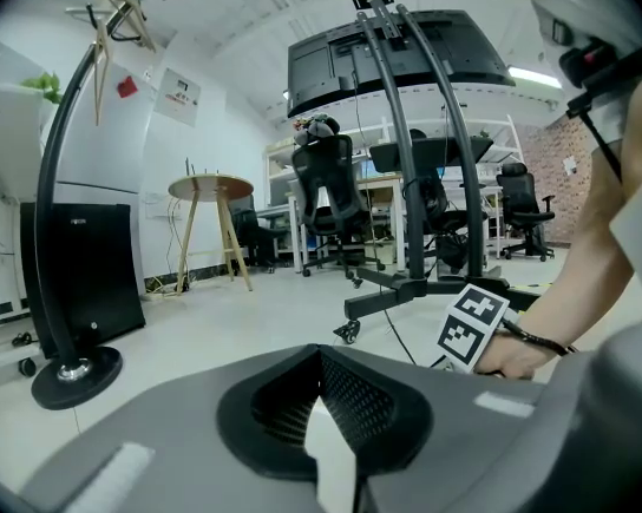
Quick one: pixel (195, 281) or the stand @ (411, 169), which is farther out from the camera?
pixel (195, 281)
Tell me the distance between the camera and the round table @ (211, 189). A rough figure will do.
41 inches
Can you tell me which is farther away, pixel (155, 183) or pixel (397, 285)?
pixel (155, 183)
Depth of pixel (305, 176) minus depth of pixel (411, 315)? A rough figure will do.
32 inches
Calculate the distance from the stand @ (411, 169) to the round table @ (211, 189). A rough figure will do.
46 inches
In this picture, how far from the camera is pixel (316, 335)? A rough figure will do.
20 inches
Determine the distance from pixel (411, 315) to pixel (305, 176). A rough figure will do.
50 inches
